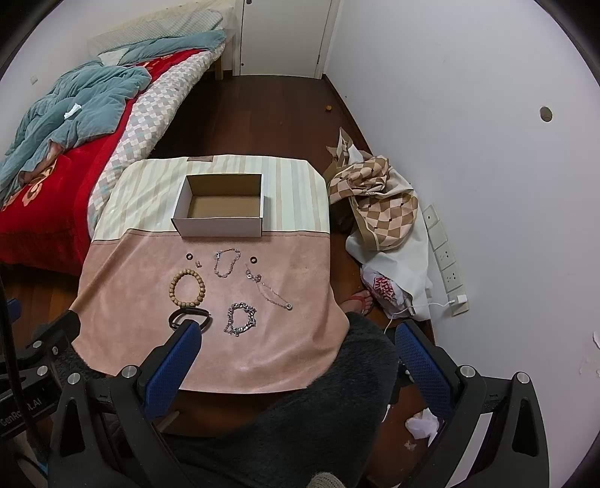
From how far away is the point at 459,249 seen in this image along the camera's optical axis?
675 millimetres

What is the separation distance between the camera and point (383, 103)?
1034 millimetres

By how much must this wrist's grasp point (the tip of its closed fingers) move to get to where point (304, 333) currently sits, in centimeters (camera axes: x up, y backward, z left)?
(-10.3, -26.7, -0.9)

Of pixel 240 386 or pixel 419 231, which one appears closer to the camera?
pixel 240 386

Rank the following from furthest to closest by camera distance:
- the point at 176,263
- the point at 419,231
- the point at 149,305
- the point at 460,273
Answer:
the point at 419,231 → the point at 460,273 → the point at 176,263 → the point at 149,305

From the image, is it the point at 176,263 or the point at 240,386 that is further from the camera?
the point at 176,263

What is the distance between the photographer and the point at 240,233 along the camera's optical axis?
45.4 centimetres

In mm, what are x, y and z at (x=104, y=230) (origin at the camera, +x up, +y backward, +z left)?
(59, -413, 475)

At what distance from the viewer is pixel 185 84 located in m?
0.838

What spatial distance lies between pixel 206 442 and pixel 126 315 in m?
0.284

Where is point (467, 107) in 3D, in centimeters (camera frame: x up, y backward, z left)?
(50.7, -51.1, -58.1)

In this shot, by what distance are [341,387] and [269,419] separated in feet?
0.408

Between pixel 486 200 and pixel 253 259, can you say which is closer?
pixel 253 259

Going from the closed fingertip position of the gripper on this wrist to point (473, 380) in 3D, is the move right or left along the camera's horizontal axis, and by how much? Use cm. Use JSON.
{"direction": "right", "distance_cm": 6.1}

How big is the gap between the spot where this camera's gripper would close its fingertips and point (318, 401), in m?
0.247

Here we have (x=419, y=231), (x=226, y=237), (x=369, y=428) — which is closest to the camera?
(x=369, y=428)

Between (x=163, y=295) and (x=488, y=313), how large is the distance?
0.885 metres

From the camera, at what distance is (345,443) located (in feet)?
0.780

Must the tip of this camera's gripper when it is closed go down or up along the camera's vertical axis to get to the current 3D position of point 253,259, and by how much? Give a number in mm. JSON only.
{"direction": "up", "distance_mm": 26}

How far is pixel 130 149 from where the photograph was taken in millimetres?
538

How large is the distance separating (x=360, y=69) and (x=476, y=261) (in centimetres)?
145.2

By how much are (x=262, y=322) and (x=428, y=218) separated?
0.780m

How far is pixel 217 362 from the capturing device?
352mm

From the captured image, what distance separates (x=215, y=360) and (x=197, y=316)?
8.7 centimetres

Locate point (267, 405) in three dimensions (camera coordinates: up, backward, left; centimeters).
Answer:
(-54.1, -69.6, 11.5)

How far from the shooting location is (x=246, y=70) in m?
1.759

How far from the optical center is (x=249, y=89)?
163.7 cm
